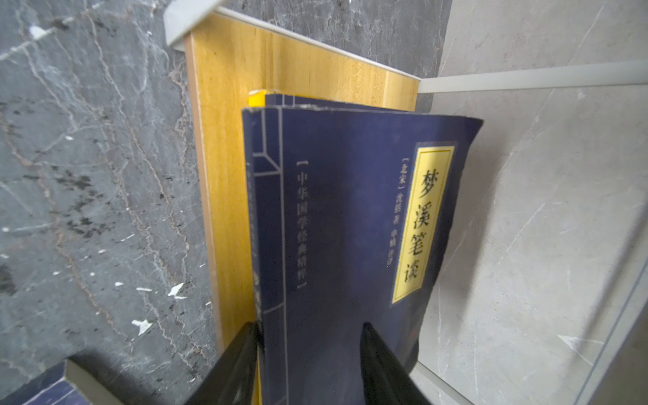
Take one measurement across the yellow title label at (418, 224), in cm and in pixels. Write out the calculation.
Real size ≈ 9.2 cm
Edge pixels: (401, 299), (436, 147)
Apparent size = √((436 − 401)² + (299 − 147)²) = 156 px
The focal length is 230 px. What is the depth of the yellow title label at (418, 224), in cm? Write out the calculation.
Depth = focal length × real size ÷ apparent size = 230 × 9.2 ÷ 156 = 13.6 cm
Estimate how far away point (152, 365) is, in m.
0.146
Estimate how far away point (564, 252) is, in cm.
26.2
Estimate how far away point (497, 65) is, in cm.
28.1
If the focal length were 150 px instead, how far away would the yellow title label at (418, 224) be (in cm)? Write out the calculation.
Depth = focal length × real size ÷ apparent size = 150 × 9.2 ÷ 156 = 8.8 cm
